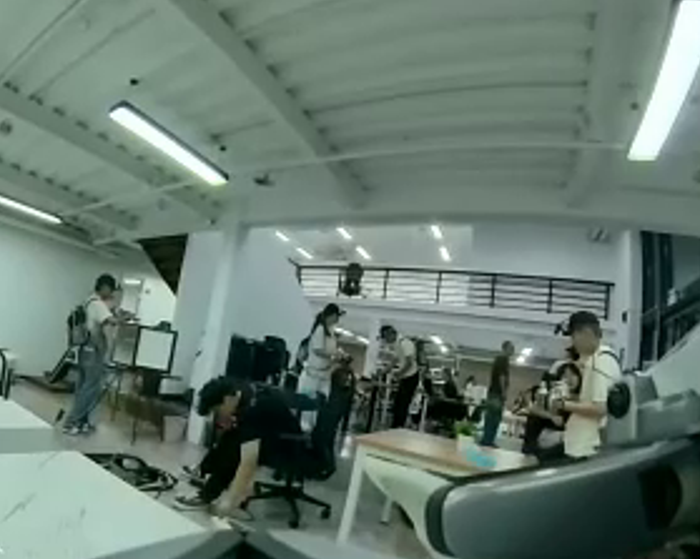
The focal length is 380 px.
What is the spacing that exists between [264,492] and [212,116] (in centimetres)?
300.1

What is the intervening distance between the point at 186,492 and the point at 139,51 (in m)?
3.14

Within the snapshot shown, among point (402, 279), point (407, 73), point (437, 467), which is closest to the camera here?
point (437, 467)

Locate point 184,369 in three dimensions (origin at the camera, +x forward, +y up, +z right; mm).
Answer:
(4377, -1134, -2078)

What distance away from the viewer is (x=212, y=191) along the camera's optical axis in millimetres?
4249

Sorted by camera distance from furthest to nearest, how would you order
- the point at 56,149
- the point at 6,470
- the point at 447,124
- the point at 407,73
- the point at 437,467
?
the point at 56,149 → the point at 447,124 → the point at 407,73 → the point at 437,467 → the point at 6,470

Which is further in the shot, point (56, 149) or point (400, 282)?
point (400, 282)

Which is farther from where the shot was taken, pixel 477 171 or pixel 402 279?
pixel 402 279

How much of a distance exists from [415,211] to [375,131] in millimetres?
931

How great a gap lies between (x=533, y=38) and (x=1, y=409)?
3.60m

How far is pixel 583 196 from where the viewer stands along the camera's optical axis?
10.269 feet

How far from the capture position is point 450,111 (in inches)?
104.02

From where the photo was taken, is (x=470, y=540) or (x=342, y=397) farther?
(x=342, y=397)

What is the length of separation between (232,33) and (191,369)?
12.352ft

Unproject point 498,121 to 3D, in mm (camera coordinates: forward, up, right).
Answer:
(2664, 1103, 1056)

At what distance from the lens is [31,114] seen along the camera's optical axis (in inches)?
96.03

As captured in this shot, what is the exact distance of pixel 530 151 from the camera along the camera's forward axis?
2.95m

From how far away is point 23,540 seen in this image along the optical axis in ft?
1.10

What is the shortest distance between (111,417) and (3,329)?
2176 millimetres

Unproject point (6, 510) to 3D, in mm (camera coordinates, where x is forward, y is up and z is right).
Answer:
(386, -384, -563)

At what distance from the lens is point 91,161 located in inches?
140.04

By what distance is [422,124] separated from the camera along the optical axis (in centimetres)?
281.8

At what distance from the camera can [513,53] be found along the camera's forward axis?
2.06 metres
